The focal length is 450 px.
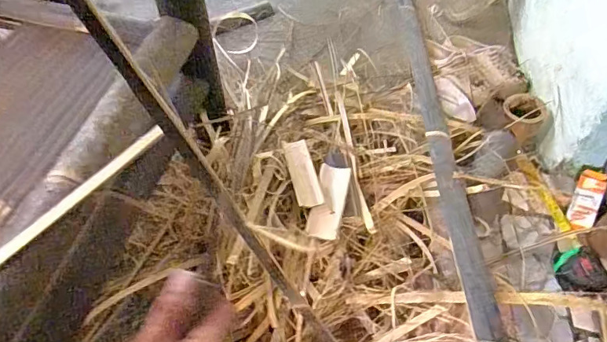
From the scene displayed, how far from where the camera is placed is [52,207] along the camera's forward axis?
0.527 m

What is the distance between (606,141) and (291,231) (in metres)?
0.579

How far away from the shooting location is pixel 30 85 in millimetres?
696

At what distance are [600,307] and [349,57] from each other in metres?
0.759

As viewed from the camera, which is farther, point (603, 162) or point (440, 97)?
point (440, 97)

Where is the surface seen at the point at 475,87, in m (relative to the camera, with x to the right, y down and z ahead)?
(0.412, -0.199, 1.075)

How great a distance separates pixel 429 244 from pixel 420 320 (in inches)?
6.54

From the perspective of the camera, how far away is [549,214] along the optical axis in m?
0.858

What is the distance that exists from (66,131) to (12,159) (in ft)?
0.242

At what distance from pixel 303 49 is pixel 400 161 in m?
0.488

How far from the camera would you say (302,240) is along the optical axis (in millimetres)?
768

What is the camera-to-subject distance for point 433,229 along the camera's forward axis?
2.759 ft

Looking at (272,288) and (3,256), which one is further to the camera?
(272,288)

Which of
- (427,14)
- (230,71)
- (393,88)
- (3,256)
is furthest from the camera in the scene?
(427,14)

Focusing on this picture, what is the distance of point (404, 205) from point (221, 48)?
61.8 cm

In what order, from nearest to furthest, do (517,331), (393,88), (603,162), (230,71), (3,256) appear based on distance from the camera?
(3,256) → (517,331) → (603,162) → (393,88) → (230,71)

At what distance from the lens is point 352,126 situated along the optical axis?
36.50 inches

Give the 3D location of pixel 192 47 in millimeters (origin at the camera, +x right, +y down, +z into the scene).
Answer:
(-193, -215, 782)

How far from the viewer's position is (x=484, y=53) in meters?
1.069

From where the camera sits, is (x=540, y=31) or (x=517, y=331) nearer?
(x=517, y=331)

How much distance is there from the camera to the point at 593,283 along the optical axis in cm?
76.5

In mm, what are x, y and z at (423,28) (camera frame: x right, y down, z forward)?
(326, -386, 1219)

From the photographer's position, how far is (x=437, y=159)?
2.843 ft
